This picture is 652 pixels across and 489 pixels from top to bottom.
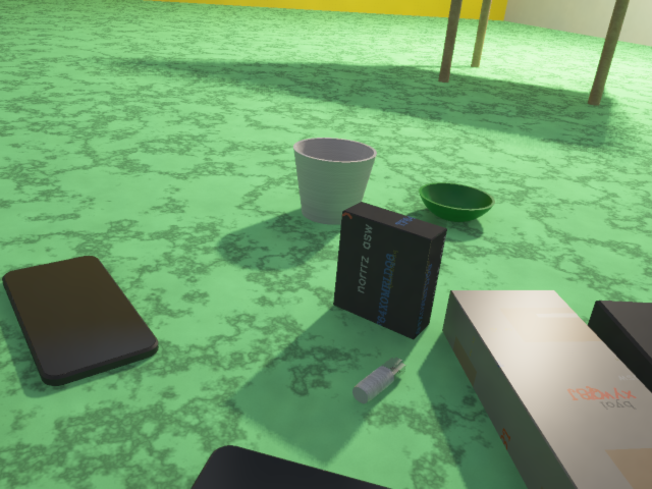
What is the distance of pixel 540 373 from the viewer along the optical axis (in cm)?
34.4

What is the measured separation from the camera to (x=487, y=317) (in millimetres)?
397

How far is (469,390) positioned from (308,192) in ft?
0.960

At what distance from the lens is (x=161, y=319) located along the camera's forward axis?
1.408 ft

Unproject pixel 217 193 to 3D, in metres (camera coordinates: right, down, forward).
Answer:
(-0.130, -0.062, 0.673)

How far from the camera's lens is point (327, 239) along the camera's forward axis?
579mm

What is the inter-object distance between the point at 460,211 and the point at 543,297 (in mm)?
206

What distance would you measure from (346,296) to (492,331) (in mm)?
122

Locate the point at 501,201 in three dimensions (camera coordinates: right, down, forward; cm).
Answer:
(22.5, -5.6, 72.3)

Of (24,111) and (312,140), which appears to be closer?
(312,140)

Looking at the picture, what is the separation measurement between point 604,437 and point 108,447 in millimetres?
270

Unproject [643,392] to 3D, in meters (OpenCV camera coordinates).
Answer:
(0.188, 0.088, 0.336)

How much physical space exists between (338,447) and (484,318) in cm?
14.1

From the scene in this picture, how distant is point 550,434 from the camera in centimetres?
29.8

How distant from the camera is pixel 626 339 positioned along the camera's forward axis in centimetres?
40.8

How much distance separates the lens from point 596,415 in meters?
0.314

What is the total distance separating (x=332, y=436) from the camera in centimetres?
33.5

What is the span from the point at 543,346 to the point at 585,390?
4.3cm

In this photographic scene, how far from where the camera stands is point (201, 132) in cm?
90.1
